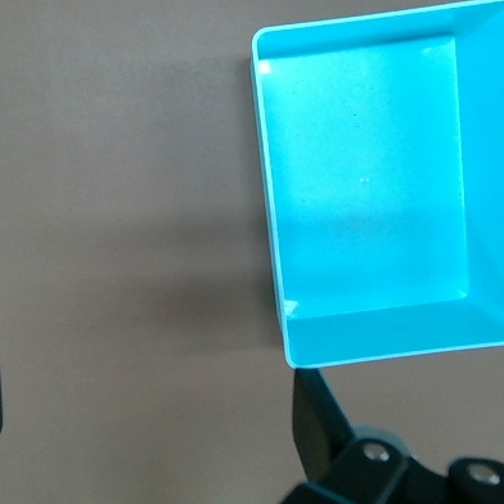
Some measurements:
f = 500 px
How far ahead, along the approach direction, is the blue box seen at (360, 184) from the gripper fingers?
15.3 in

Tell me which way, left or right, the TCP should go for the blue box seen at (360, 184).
right

